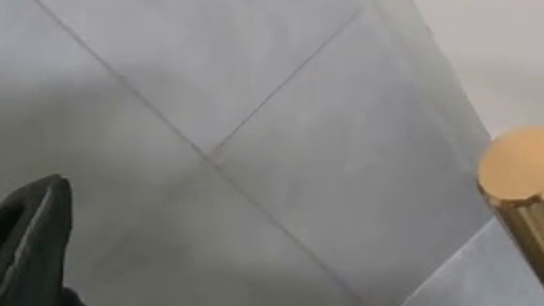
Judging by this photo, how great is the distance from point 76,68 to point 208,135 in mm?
133

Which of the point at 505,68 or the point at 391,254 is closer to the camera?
the point at 505,68

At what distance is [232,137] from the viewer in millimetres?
642

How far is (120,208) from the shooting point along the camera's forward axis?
2.127 ft

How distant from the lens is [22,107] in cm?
56.1

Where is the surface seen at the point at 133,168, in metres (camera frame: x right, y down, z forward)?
(-0.126, 0.016, 0.629)

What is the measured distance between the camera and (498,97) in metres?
0.516

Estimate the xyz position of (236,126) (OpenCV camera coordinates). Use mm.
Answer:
(-32, -23, 638)

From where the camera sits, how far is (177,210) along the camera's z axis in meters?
0.668

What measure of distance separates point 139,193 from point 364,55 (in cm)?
24.3

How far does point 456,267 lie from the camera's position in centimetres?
86.3

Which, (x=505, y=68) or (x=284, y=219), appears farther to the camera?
(x=284, y=219)

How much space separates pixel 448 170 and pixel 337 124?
0.521ft

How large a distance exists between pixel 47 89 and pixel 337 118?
0.264 metres

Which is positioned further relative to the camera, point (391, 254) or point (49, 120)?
point (391, 254)

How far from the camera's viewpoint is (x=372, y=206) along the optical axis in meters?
0.749

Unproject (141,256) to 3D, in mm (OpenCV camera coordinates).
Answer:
(-130, 105, 685)

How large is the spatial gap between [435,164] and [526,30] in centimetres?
36.1

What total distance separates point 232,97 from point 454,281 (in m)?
0.422

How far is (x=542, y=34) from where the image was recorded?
371 millimetres

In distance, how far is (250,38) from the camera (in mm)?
583
